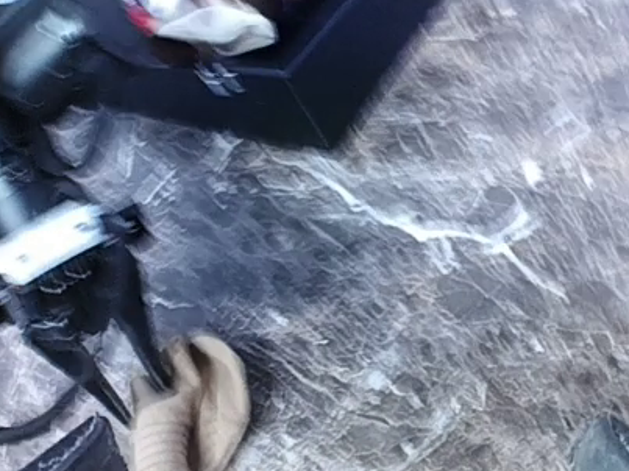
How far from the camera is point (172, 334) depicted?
324mm

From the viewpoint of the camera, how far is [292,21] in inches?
15.14

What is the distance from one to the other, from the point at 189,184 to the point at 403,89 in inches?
6.94

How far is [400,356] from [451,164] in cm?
11.8

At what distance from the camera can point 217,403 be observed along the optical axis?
266 millimetres

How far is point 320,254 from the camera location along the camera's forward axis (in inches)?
12.10

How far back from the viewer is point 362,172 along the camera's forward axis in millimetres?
331

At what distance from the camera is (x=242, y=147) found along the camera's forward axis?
1.316 feet

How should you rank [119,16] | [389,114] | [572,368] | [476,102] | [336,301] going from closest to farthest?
[572,368] → [119,16] → [336,301] → [476,102] → [389,114]

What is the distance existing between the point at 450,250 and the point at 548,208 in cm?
5.6

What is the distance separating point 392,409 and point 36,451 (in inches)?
9.86

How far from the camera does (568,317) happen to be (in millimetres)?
222

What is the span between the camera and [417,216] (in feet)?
0.963

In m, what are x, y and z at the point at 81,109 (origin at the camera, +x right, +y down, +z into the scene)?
(-0.117, -0.060, 0.245)

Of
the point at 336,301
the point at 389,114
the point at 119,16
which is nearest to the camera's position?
the point at 119,16

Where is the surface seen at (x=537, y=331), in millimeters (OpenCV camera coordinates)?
(100, 45, 225)

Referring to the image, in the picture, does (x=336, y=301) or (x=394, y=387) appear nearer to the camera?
(x=394, y=387)

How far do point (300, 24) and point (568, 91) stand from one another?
20.3 centimetres

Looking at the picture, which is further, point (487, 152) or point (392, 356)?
point (487, 152)

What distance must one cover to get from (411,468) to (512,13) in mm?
319

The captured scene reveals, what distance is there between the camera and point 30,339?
8.87 inches

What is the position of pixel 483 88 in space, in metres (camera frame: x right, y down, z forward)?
(0.109, -0.095, 0.325)
